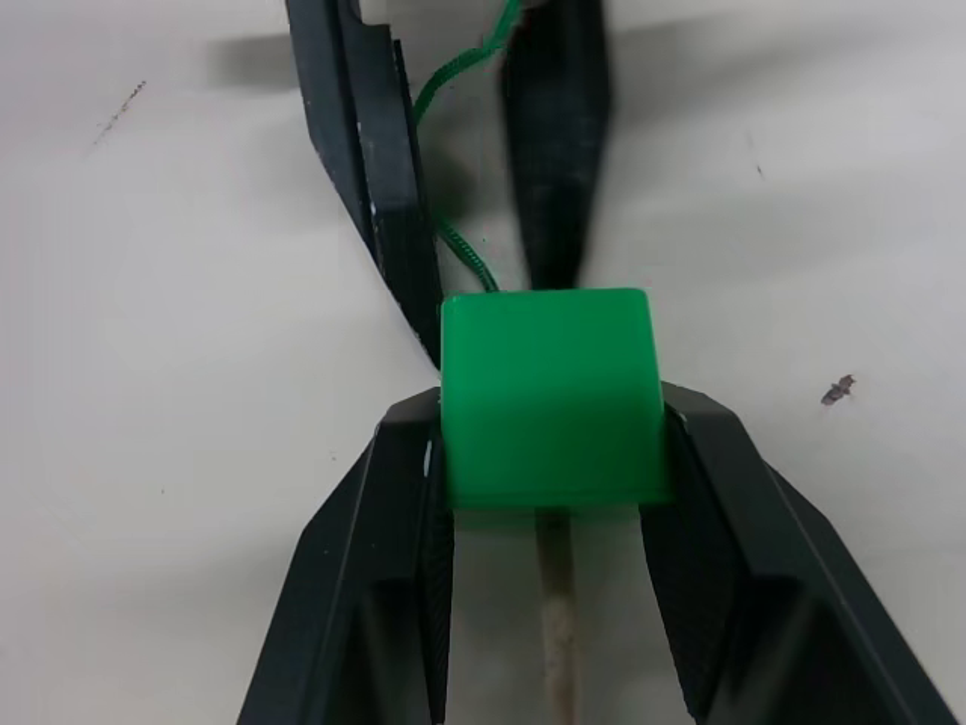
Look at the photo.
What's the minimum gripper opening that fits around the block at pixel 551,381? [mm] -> around 28 mm
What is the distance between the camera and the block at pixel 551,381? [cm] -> around 7.6 cm
